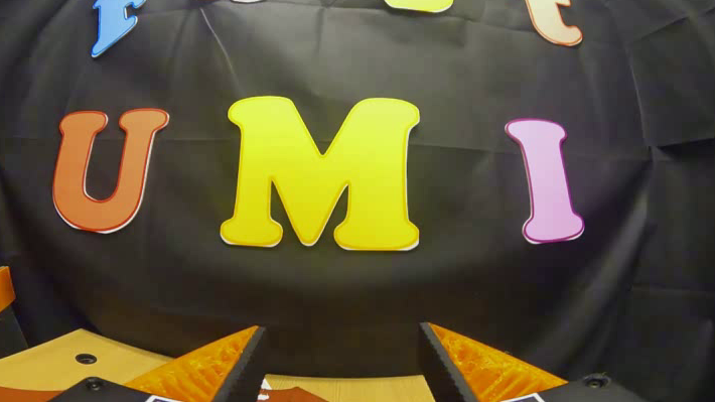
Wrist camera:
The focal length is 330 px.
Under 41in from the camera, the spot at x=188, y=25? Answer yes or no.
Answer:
Yes.
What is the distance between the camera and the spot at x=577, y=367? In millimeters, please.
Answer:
625mm.
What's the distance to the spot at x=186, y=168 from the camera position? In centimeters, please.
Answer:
53.9cm.
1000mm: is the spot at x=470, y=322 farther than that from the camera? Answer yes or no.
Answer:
No.
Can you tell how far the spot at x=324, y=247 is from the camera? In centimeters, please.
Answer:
54.9cm.
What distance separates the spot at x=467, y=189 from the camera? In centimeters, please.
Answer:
57.8cm.
